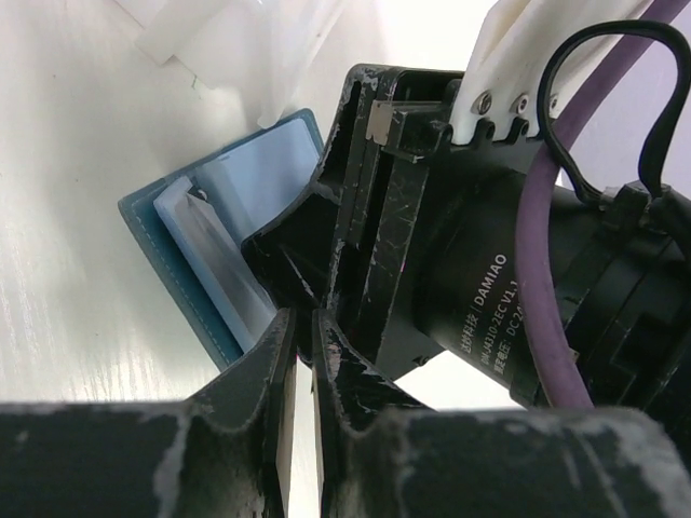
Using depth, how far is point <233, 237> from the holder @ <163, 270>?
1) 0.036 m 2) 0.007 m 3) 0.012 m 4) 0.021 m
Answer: 1
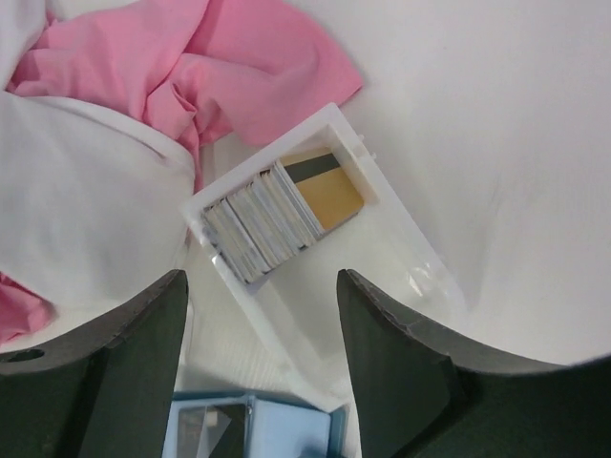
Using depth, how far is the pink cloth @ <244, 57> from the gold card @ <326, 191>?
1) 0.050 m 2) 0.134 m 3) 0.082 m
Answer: 2
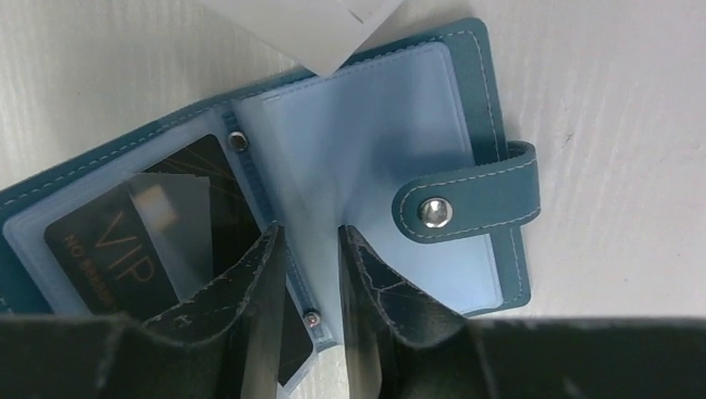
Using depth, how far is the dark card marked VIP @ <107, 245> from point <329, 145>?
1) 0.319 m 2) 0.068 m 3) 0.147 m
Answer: 2
